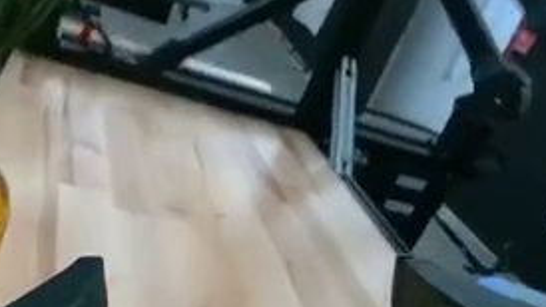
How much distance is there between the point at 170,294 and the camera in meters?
0.411

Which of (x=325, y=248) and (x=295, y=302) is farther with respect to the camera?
(x=325, y=248)

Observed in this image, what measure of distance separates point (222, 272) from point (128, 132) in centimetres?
21.4

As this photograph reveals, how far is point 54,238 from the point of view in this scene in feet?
1.349

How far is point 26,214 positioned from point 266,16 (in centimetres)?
42.4

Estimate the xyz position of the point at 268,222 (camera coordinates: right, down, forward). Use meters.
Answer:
(-0.006, 0.060, 0.562)

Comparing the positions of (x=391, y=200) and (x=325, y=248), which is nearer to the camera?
(x=325, y=248)

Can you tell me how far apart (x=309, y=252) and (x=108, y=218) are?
0.571 feet

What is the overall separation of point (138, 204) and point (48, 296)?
0.422m

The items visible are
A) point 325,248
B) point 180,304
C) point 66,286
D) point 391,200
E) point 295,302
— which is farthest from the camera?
point 391,200

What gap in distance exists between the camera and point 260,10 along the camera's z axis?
2.488 feet

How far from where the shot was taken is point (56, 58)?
0.719 meters

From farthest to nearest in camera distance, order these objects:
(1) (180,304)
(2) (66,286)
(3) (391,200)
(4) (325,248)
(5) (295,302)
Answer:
1. (3) (391,200)
2. (4) (325,248)
3. (5) (295,302)
4. (1) (180,304)
5. (2) (66,286)

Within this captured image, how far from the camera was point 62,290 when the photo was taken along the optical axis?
0.087 metres

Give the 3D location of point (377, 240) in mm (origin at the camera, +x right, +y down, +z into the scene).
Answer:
(96, 82, 623)

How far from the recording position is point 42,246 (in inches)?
15.71

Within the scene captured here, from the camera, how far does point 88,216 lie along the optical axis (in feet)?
1.489

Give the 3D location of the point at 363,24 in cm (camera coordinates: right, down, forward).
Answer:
(10.7, -15.5, 80.7)

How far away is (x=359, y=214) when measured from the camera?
2.190 ft

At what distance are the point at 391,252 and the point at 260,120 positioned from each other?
0.889ft

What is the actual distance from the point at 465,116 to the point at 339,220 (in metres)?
0.376

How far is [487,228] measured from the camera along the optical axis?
3139mm

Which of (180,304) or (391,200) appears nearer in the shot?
(180,304)
